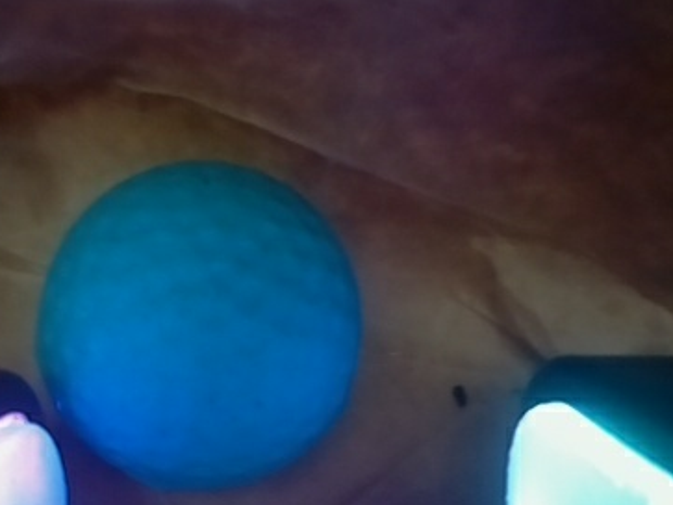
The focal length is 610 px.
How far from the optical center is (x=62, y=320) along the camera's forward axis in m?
0.069

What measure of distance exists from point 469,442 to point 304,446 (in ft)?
0.119

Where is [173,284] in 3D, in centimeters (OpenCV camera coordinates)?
(-1.8, 0.4, 6.7)

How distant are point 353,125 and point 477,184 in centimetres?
2.0

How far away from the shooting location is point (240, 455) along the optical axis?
0.070 m

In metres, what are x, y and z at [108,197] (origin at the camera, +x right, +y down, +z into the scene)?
(-0.028, -0.007, 0.073)

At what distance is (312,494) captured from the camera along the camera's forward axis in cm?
9.1

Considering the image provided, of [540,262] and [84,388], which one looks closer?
[84,388]

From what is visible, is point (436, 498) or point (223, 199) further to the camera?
point (436, 498)

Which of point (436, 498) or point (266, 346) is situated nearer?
point (266, 346)

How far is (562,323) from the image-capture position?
0.099 metres

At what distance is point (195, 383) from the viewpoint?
0.067 m

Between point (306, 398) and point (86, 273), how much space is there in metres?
0.029

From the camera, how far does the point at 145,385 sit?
0.066 m

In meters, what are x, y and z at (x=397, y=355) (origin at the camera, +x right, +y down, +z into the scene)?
(0.010, 0.017, 0.103)

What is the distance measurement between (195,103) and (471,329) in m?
0.058

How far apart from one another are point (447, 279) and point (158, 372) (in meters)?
0.054

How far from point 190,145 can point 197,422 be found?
0.141ft

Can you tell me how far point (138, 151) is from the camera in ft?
0.299

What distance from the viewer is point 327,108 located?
89mm

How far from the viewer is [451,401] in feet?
0.338
